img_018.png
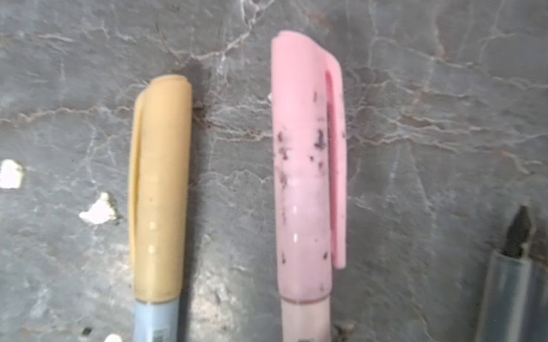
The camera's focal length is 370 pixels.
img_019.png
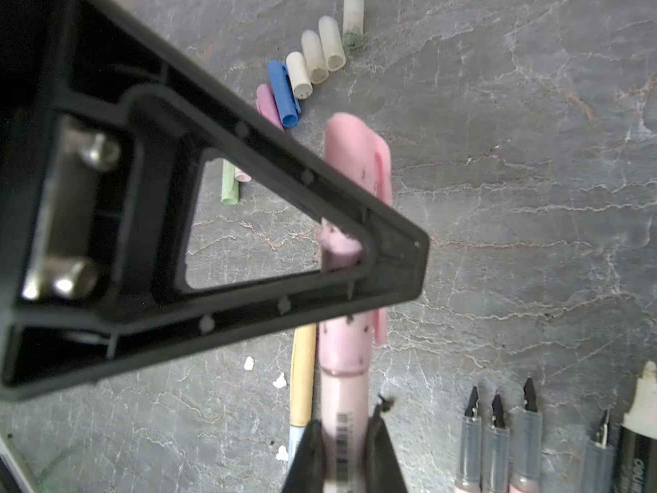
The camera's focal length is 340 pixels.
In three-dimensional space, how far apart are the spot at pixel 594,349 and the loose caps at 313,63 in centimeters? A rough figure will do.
24
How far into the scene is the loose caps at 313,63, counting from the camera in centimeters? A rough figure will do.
26
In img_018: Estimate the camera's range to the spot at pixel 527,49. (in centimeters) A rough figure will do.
10
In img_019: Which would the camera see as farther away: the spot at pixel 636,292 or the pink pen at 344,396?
spot at pixel 636,292
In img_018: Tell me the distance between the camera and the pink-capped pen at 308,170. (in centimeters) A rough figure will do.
8
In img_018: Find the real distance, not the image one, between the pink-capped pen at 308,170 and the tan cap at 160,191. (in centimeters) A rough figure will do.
4
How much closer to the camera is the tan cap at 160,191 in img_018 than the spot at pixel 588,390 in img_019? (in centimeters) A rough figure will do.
5
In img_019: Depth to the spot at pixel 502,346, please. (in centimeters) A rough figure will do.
17
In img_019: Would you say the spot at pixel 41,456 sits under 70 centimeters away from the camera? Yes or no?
Yes
